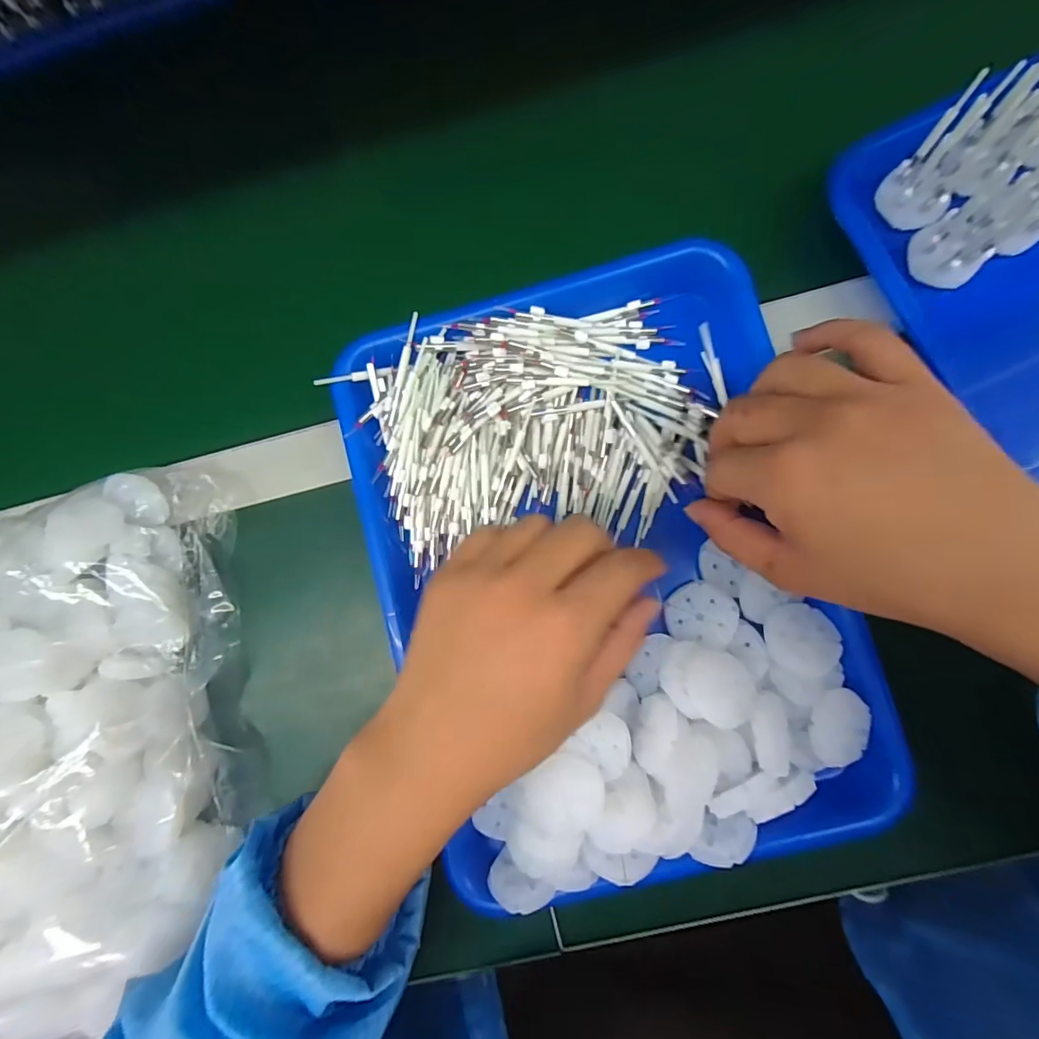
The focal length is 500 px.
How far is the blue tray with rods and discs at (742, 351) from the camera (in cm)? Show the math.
Endpoints: (543, 281), (692, 874)
Actual size ≈ 34.3 cm
Size in the image = sqrt((692 - 543)^2 + (874 - 281)^2) = 611 px
Depth = focal length * actual size / size in the image = 500 * 34.3 / 611 = 28.1 cm
